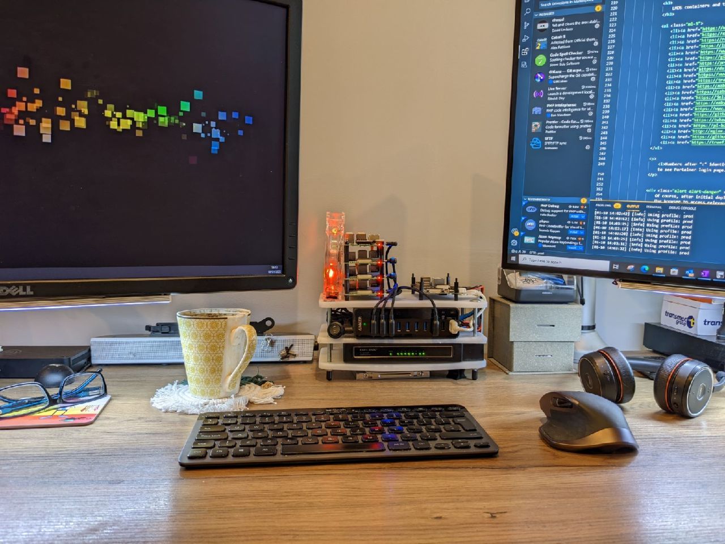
(1) I'm trying to figure out if the white plastic stand seen at (401, 300) or the keyboard is closer to the camera. Which?
Solution: keyboard
(2) need width of the yellow patterned mug seen at (216, 349)
Report lengths in m. Just the number.
Solution: 0.081
(3) From the image, estimate how long the white woven coaster really is. Report lengths in m. Just the number.
Solution: 0.147
(4) What is the depth value of the black keyboard key seen at (333, 448), in m? Just the number.
Solution: 0.665
(5) how long is the keyboard actually, not in the image
Report lengths in m. Just the number.
Solution: 0.285
(6) The length of the white plastic stand seen at (401, 300) is what, in m? Just the number.
Solution: 0.205
(7) Distance between the white woven coaster seen at (199, 406) and the white plastic stand seen at (401, 300) please
Report lengths in m. Just the number.
Solution: 0.285
